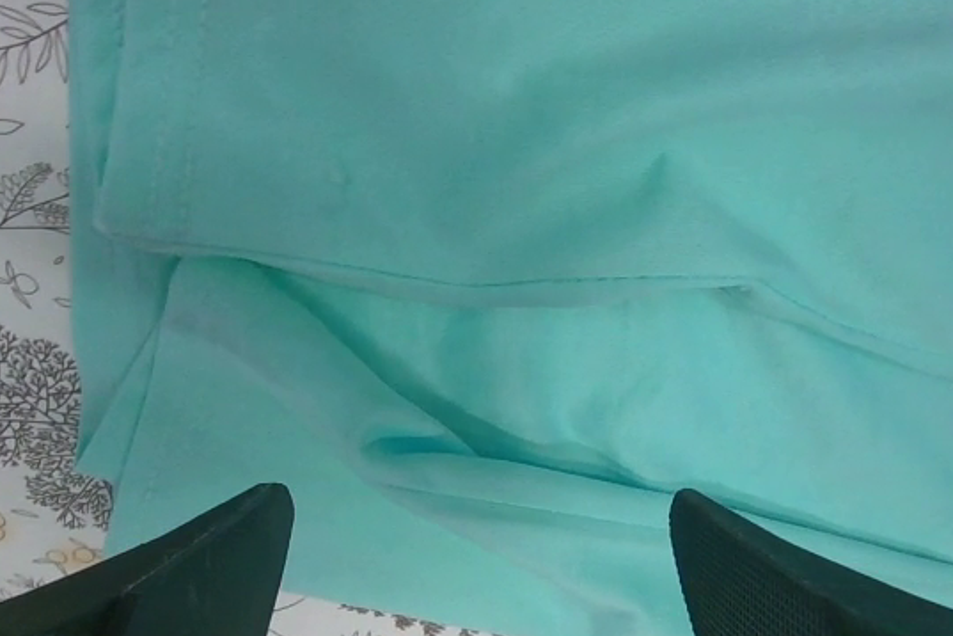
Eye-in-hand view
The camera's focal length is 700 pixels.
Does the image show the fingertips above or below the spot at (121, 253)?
The fingertips appear below the spot at (121, 253) in the image.
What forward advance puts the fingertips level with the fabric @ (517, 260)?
About 6.5 centimetres.
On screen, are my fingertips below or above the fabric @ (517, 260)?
The fingertips appear below the fabric @ (517, 260) in the camera image.
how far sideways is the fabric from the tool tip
From here, 1.0 centimetres to the right.
